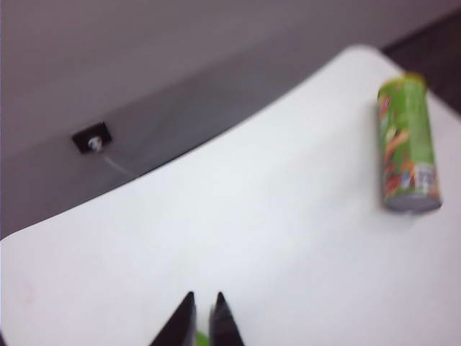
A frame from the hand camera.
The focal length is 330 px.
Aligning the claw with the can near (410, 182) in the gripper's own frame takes 9.0 inches right and 5.2 inches down.
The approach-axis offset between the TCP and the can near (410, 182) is 11.8 inches.
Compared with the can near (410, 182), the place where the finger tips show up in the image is lower.
